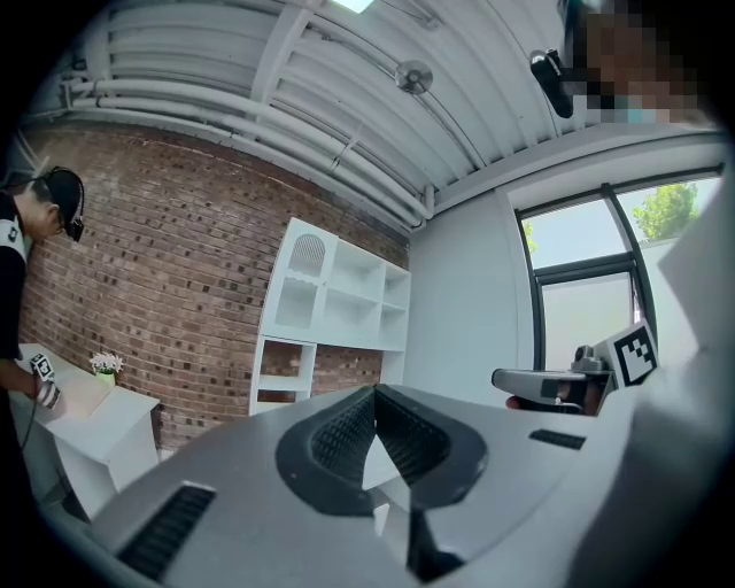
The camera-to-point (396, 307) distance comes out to 124.1 cm.
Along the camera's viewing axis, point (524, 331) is 86.0 cm out.
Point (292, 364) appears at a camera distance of 104.1 cm.
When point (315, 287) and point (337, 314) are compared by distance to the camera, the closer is point (315, 287).
